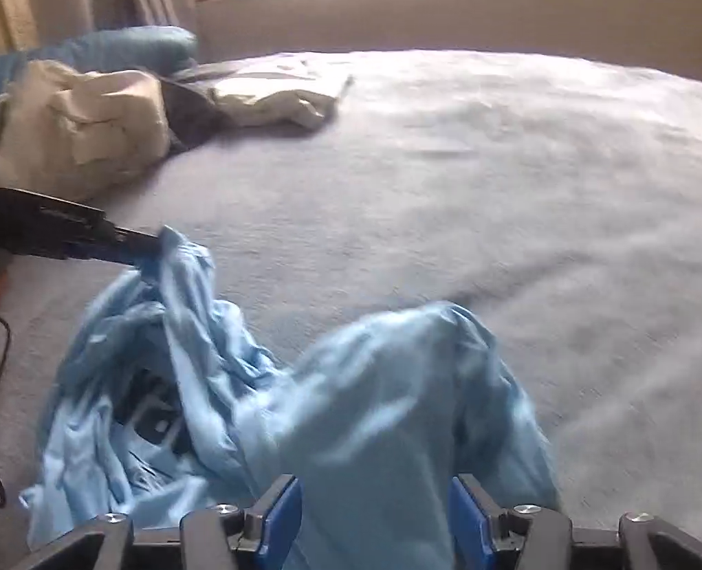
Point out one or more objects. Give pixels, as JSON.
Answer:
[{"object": "light blue shirt", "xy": [355, 416]}]

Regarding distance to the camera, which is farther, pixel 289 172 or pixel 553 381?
pixel 289 172

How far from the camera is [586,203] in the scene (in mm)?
458

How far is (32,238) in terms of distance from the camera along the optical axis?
0.929 ft

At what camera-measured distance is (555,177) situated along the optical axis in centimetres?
50.3

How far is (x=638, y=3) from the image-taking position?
125.2cm

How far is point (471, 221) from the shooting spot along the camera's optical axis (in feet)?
1.461

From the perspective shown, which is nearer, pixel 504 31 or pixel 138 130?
pixel 138 130

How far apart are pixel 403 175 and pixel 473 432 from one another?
13.55 inches

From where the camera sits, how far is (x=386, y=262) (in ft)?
1.346

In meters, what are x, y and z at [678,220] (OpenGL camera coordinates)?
(0.315, 0.075, -0.426)

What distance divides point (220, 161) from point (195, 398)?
16.89 inches

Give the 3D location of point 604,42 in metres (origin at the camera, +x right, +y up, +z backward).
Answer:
(0.779, 0.808, -1.373)

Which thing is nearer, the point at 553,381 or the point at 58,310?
the point at 553,381

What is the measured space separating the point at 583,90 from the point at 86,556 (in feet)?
2.849

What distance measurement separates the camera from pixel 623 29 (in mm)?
1323

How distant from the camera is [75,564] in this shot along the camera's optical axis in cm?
6.9

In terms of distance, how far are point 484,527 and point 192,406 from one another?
0.729 feet
